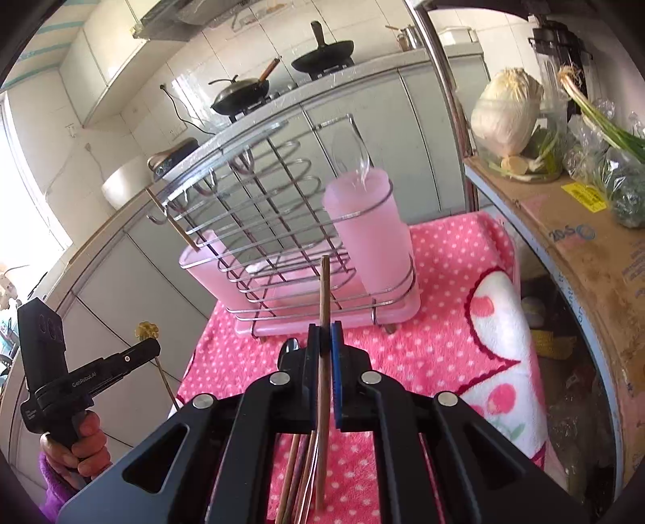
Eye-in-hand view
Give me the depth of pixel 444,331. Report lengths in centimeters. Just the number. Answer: 24.5
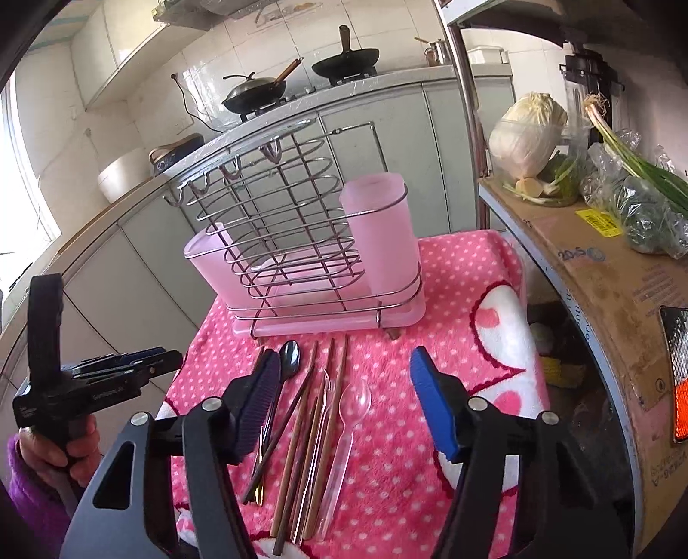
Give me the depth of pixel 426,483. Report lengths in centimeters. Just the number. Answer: 17.1
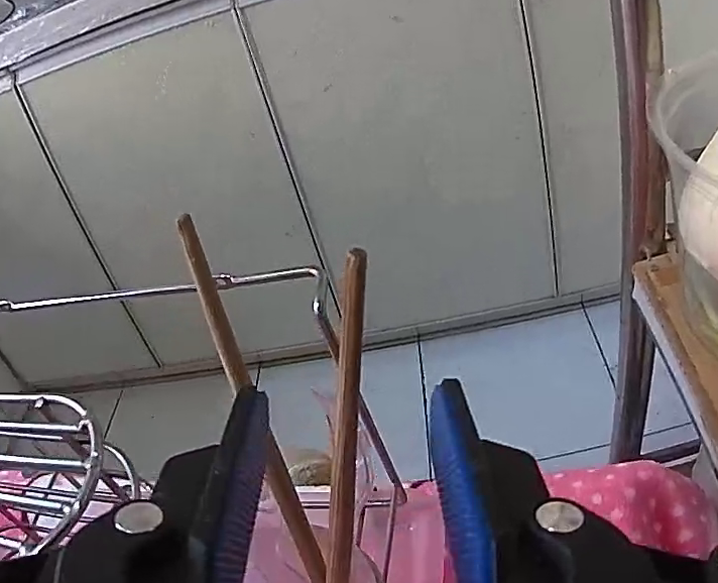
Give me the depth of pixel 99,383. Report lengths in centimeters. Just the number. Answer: 128.8
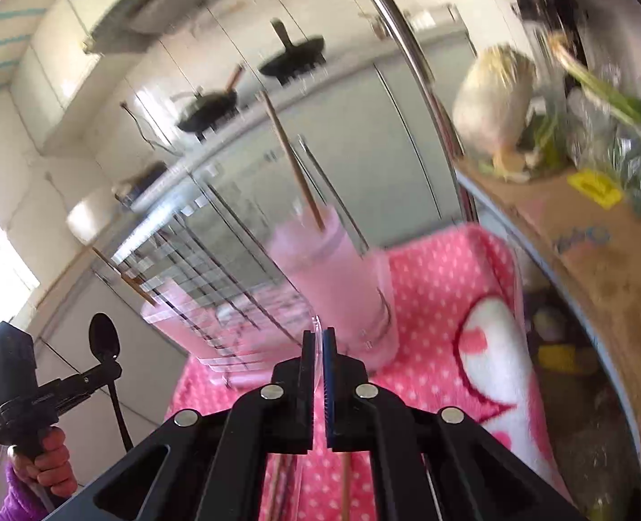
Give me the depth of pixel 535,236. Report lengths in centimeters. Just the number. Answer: 25.1
